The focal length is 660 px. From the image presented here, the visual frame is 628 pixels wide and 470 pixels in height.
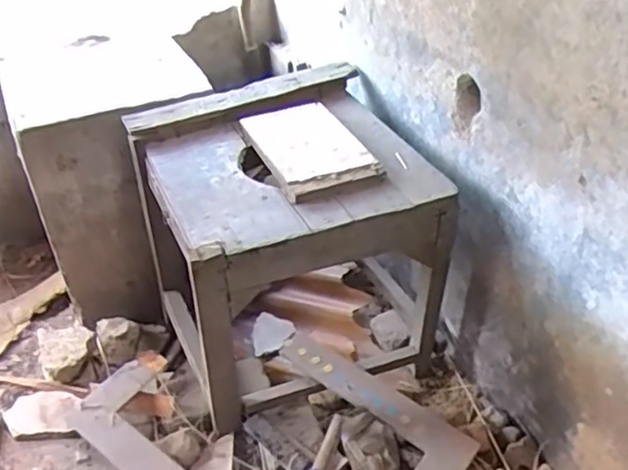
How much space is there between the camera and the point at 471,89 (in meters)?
0.99

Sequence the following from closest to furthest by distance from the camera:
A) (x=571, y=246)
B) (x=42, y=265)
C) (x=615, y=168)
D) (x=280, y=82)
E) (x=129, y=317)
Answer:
(x=615, y=168), (x=571, y=246), (x=280, y=82), (x=129, y=317), (x=42, y=265)

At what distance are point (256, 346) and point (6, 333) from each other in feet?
1.67

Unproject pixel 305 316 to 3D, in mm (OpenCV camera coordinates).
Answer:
(-19, 167, 1350)

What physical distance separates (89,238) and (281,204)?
498 mm

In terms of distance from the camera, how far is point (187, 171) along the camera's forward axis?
1.05 metres

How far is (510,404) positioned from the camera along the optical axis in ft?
3.71

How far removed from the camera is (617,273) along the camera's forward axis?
32.72 inches

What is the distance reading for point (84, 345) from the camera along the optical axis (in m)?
1.22

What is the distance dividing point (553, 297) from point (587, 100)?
29.4 cm

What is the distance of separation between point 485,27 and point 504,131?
0.482ft

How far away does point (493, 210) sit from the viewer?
1021 mm

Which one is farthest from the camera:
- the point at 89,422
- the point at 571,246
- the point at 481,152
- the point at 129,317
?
the point at 129,317

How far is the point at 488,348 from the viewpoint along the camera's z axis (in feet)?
3.73

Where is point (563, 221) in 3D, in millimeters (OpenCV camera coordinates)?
(333, -19, 889)

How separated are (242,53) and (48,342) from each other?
0.80 m

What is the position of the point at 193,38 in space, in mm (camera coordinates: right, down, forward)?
(-282, -462, 1529)

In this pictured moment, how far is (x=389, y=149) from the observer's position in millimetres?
1069

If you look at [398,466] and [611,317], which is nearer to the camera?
[611,317]

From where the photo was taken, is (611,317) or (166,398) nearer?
(611,317)

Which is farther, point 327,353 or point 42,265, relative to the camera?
point 42,265

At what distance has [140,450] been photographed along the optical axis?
3.525 feet

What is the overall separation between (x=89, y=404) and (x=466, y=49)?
84.1cm
